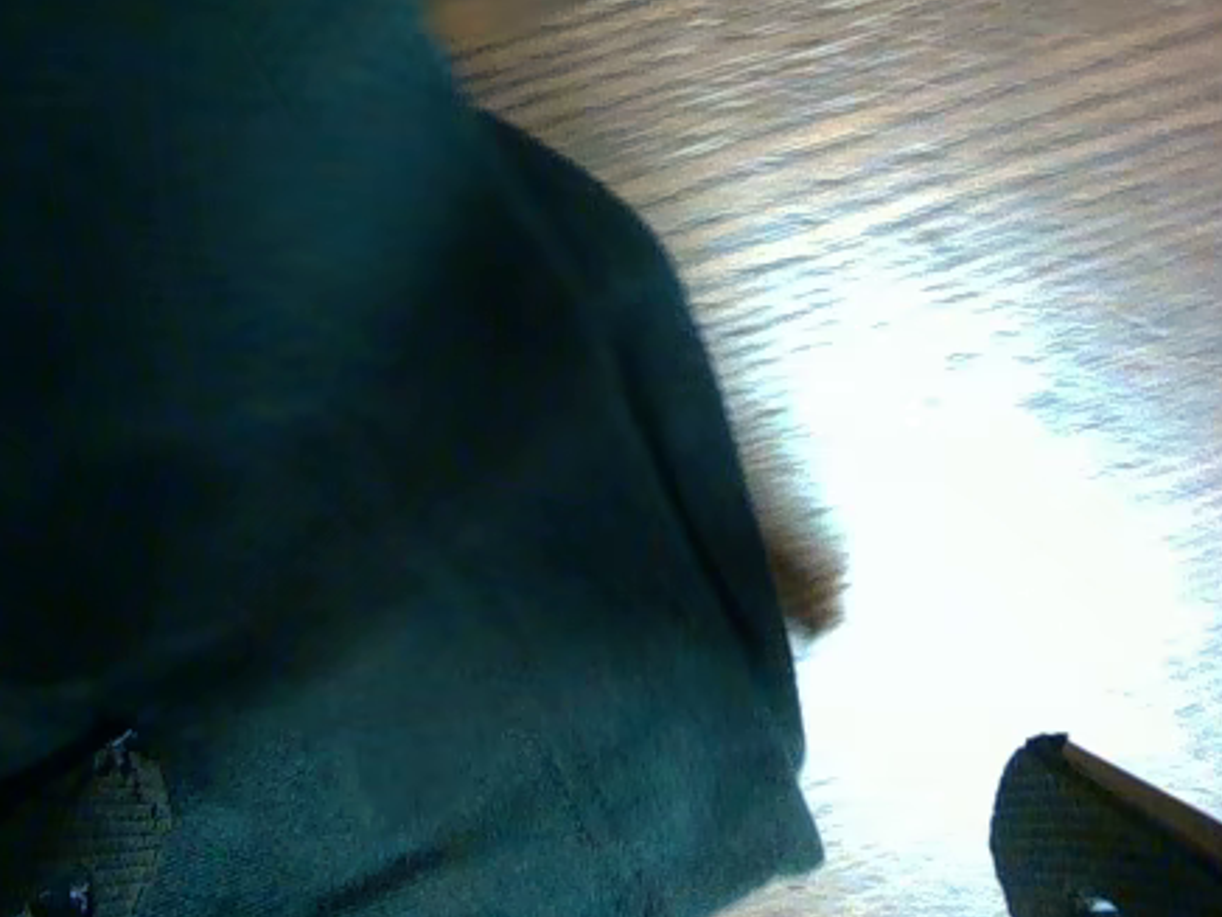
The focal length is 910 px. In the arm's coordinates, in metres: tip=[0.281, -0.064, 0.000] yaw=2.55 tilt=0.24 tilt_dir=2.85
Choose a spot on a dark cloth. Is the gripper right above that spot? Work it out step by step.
Dark cloth: pixel (208, 447)
Spot straight below the gripper: (552, 707)
Gap right in the image ≈ -0.034 m
Gap up in the image ≈ 0.034 m
Image right, in the arm's axes = (cos(yaw), sin(yaw)) = (cos(2.55), sin(2.55)) = (-0.830, 0.558)
Image up, in the arm's axes = (-sin(yaw), cos(yaw)) = (-0.558, -0.830)
Move = gap right × image right + gap up × image up = -0.034 × (-0.830, 0.558) + 0.034 × (-0.558, -0.830) = (0.009, -0.047) m
Goal = tip + move = (0.281, -0.064) + (0.009, -0.047) = (0.290, -0.111) m
Distance to move = √(0.009² + (-0.047)²) = 0.048 m
Lined up (within 0.02 m)? 0.048 ≥ 0.02, so no
